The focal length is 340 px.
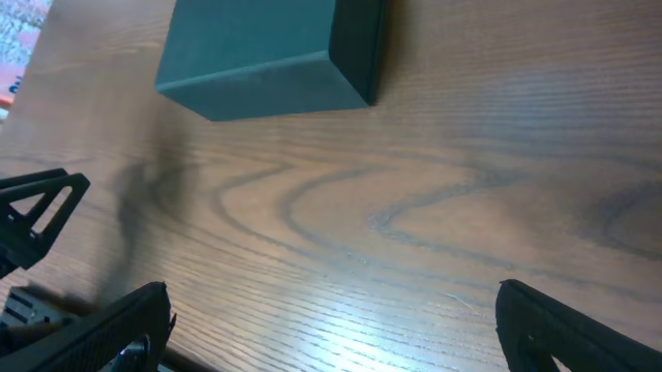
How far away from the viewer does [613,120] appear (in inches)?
8.41

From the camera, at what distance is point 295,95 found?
29.5cm

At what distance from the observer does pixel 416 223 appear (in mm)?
256

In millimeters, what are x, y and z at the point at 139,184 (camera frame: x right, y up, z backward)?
(-249, 0, -441)

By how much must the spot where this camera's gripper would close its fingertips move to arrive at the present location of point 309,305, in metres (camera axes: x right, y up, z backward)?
(-0.015, -0.067, -0.187)

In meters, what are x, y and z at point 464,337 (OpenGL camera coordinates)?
(0.091, -0.102, -0.222)

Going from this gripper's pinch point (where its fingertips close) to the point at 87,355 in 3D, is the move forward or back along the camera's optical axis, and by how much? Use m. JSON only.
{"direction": "back", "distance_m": 0.029}

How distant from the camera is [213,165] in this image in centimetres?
38.0

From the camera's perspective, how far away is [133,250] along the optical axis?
411 millimetres

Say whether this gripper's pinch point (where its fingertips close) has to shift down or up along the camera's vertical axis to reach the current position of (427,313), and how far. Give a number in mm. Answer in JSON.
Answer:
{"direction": "down", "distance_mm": 57}

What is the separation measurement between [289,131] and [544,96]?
219 mm

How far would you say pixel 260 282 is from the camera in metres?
0.311

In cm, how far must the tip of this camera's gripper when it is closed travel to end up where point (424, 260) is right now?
16.9

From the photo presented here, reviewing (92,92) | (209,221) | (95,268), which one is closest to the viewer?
(209,221)

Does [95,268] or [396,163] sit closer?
[396,163]

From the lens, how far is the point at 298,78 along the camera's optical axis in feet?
0.865

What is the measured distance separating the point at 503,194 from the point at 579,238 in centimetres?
5.1

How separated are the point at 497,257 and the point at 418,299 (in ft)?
0.202

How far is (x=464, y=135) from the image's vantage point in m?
0.255

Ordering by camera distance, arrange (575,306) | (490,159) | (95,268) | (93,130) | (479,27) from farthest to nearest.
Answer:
(93,130) → (95,268) → (479,27) → (490,159) → (575,306)

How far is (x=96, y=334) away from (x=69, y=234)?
0.544 m

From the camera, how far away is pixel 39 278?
501 mm

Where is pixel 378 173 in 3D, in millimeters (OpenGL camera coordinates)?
(42, 10, -282)

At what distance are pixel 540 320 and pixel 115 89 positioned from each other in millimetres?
632

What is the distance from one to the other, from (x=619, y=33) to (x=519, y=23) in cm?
6.2

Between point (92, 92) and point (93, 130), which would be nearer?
point (93, 130)

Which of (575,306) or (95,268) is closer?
(575,306)
